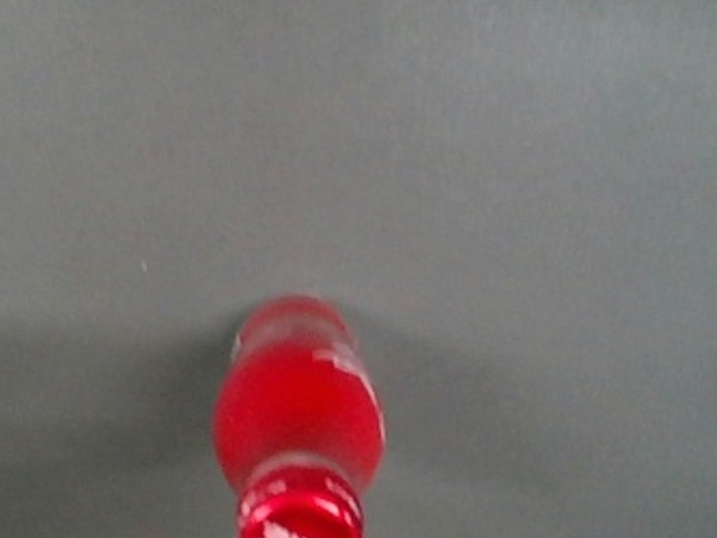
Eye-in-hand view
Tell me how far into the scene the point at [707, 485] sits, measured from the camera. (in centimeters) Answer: 38.4
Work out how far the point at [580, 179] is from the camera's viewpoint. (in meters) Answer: 0.362
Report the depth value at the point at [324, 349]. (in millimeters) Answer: 269
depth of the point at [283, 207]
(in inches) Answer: 13.8
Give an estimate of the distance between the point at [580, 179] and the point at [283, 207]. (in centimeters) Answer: 12.4
